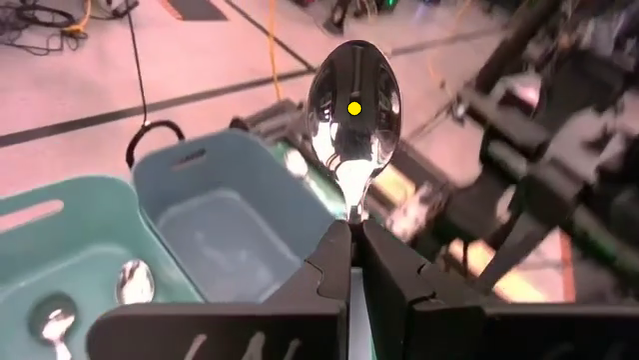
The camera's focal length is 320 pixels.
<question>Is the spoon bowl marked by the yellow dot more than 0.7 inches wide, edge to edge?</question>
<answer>Yes.</answer>
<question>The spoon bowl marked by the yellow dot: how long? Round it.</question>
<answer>Roughly 2 inches.</answer>
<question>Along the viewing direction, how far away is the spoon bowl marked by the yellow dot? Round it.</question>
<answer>Roughly 4 inches.</answer>
